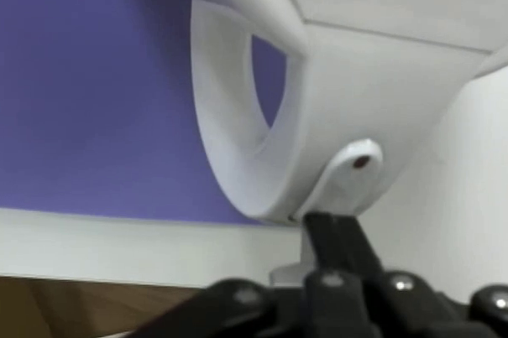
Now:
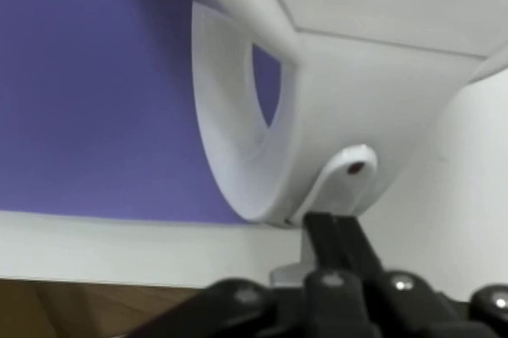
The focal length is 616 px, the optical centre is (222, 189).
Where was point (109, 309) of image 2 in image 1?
[105, 307]
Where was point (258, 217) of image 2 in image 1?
[260, 214]
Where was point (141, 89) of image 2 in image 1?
[140, 87]
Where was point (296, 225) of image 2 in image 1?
[298, 223]
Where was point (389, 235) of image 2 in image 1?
[388, 235]
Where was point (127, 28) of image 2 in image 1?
[126, 25]
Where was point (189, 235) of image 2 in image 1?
[186, 234]
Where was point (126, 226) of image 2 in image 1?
[123, 224]
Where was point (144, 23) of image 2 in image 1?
[144, 21]
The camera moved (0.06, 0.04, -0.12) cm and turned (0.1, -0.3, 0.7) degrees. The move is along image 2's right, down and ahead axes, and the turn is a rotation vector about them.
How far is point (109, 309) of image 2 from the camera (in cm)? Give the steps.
Same point in image 1: (105, 307)
Lens distortion: small
Without the rotation = (105, 307) rotated by (-0.1, 0.3, -0.7) degrees = (110, 309)
Parallax in x = 110 − 109 = 1 px, too small to triangulate
Depth ≈ 126.7 cm
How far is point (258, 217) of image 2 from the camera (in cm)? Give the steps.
Same point in image 1: (260, 214)
Lens distortion: small
Without the rotation = (260, 214) rotated by (-0.1, 0.3, -0.7) degrees = (264, 215)
Parallax in x = 264 − 258 = 6 px, too small to triangulate
Depth ≈ 17.5 cm
